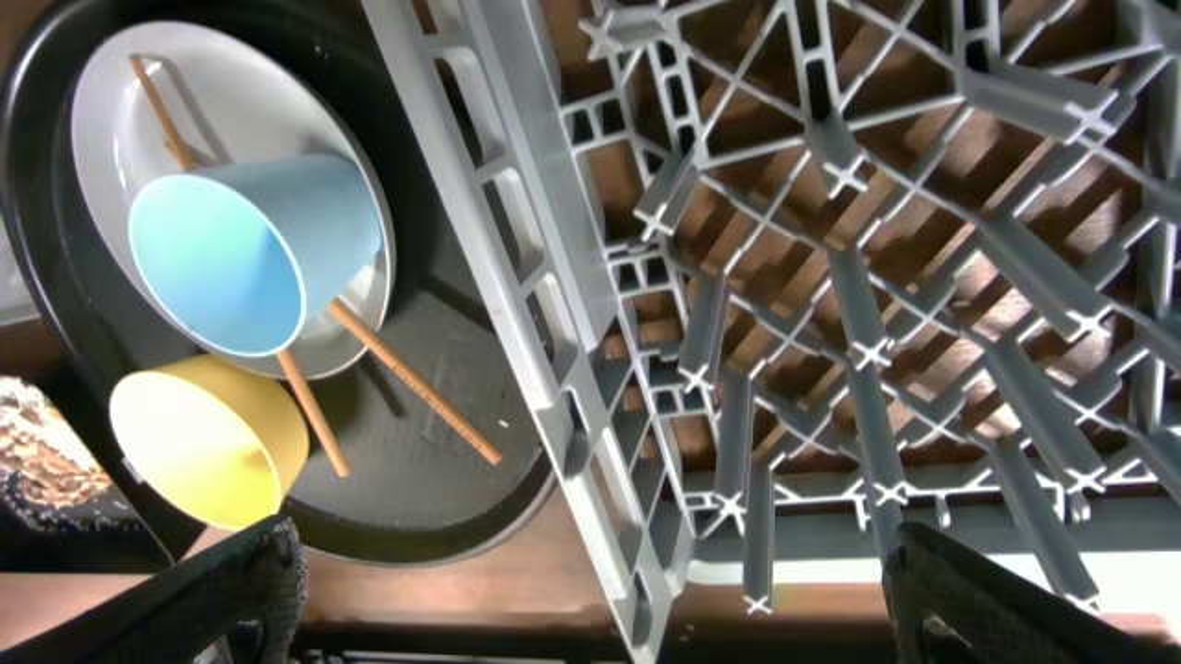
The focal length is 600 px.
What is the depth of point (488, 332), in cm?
32.1
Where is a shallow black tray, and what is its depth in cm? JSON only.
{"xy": [429, 506], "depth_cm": 40.1}
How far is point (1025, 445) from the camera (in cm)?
25.6
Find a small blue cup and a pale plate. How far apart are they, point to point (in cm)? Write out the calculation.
Small blue cup: at (227, 242), depth: about 26.8 cm
Pale plate: at (248, 113), depth: about 29.4 cm
Gap in the image plane: about 6.8 cm
Depth gap = 29.4 - 26.8 = 2.6 cm
Straight-line distance = sqrt(gap in the image plane^2 + depth gap^2) = sqrt(6.8^2 + 2.6^2) = 7.3 cm
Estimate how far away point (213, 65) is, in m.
0.285
